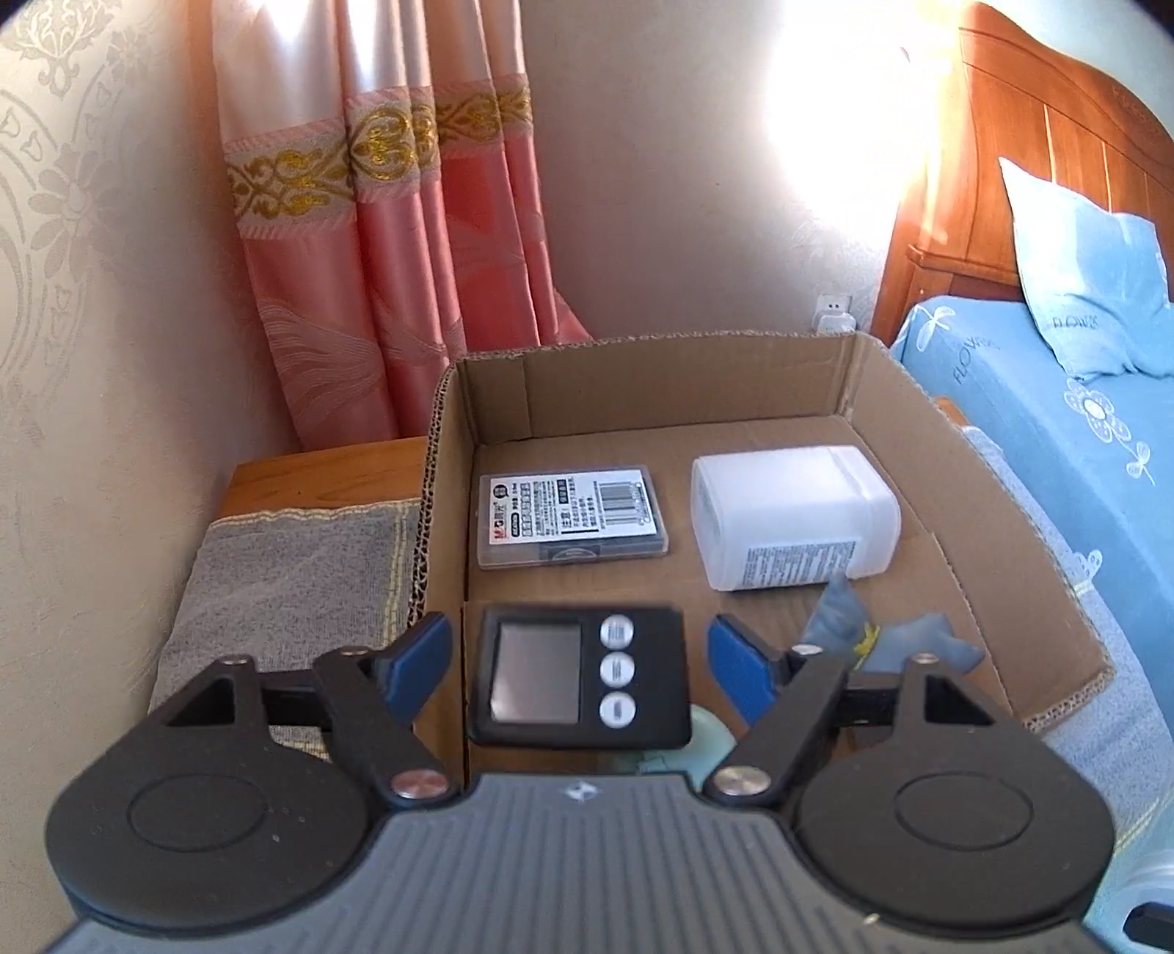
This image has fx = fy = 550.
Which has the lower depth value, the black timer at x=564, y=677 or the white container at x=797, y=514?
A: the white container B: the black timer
B: the black timer
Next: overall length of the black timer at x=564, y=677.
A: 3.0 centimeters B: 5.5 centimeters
B: 5.5 centimeters
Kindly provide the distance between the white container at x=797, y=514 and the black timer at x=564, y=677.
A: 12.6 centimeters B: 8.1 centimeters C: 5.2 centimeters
A: 12.6 centimeters
